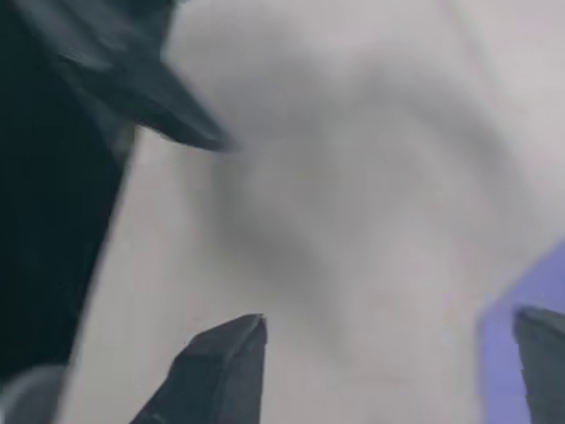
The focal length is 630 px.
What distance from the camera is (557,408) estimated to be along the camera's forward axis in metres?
0.077

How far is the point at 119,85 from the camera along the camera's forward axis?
0.481ft

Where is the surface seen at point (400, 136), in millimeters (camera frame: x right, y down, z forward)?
(39, -25, 208)

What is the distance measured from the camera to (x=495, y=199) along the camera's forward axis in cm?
17.8

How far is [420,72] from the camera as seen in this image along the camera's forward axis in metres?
0.228

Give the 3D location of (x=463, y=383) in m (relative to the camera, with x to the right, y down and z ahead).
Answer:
(0.043, 0.041, 0.143)

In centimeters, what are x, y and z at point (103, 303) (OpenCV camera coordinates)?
(-5.3, 2.7, 19.1)

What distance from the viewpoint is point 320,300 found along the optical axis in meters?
0.170

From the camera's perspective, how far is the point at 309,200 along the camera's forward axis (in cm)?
19.8

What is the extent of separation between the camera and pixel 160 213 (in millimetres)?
212

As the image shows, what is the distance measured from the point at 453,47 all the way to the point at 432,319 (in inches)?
4.69

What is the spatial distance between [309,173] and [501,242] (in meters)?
0.067

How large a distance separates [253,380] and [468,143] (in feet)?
0.449

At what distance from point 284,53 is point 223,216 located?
0.086 meters

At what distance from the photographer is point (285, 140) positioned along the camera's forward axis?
22.1 centimetres

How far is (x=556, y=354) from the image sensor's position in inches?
3.09

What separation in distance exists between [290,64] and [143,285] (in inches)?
4.27

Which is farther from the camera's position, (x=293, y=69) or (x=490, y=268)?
(x=293, y=69)

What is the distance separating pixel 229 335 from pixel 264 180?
0.129 meters

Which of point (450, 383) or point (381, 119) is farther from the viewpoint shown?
point (381, 119)

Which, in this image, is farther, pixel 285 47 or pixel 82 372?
pixel 285 47
